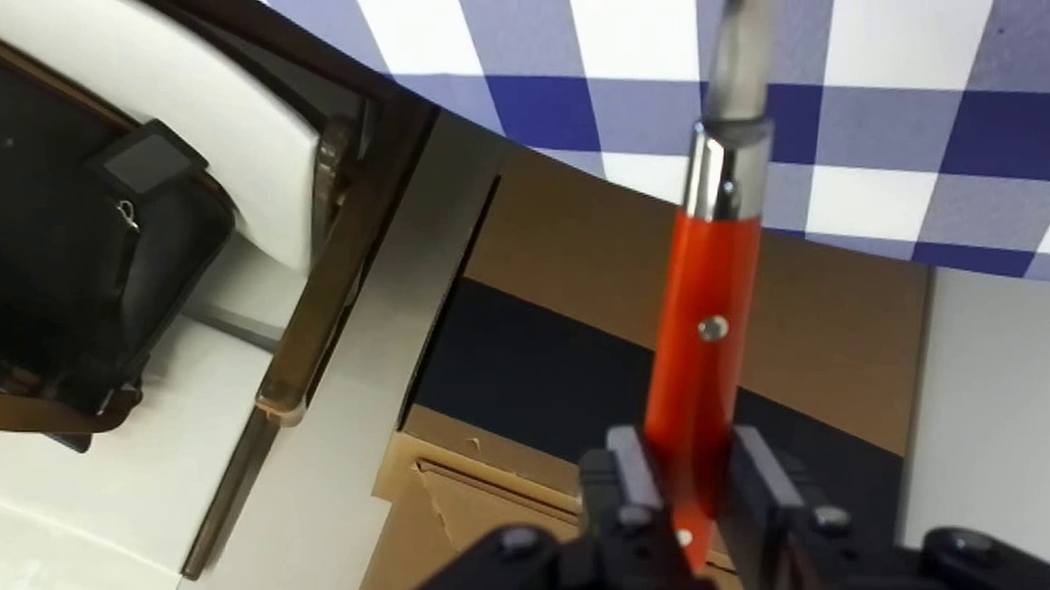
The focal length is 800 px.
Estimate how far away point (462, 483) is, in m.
0.815
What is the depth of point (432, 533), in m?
0.815
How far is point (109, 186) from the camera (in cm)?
80.7
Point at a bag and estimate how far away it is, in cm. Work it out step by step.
Position in the image: (40, 218)
Edge pixels: (37, 64), (37, 431)
Size in pixels = 431 - 64 = 367 px
Physical size ≈ 36.9 cm
Distance = focal length × physical size / size in pixels = 800 × 36.9 / 367 = 80.4 cm
